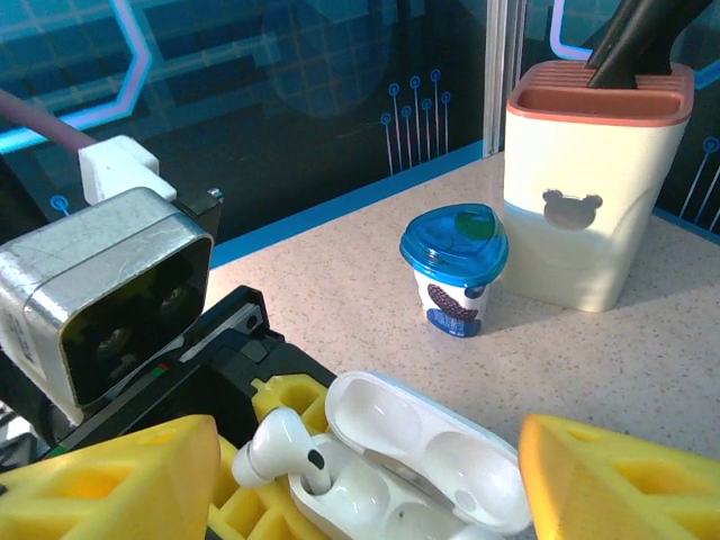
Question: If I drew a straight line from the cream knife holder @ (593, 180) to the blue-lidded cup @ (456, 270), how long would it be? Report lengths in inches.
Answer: About 5.2 inches.

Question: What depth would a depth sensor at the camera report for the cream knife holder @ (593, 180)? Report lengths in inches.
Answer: Around 14.0 inches.

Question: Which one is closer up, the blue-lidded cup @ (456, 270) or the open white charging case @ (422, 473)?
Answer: The open white charging case, it seems.

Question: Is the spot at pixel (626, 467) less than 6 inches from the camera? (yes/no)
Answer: yes

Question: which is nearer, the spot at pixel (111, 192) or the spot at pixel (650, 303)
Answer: That would be the spot at pixel (111, 192).

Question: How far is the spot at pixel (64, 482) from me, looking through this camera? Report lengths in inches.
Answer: Somewhere near 2.7 inches.

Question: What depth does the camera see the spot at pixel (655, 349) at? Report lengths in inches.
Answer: Looks like 15.8 inches.

